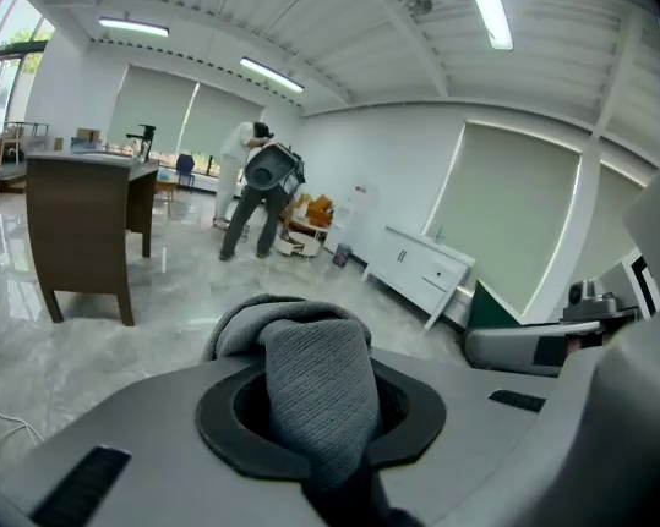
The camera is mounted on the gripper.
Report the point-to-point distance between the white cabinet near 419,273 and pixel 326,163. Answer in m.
roughly 2.93 m
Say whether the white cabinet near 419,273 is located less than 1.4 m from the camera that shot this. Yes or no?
no
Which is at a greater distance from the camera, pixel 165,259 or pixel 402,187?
pixel 402,187
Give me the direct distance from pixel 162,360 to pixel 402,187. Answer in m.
roughly 3.05 m
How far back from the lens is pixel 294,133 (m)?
roughly 4.16 m
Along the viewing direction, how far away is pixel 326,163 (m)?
roughly 3.54 m
